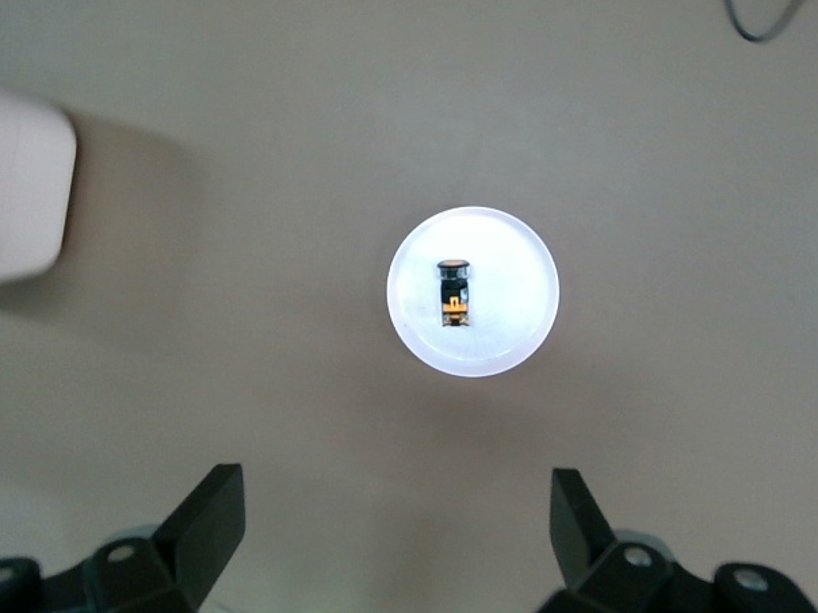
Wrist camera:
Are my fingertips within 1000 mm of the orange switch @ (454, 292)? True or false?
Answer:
true
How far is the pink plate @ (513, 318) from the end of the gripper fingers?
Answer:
about 426 mm
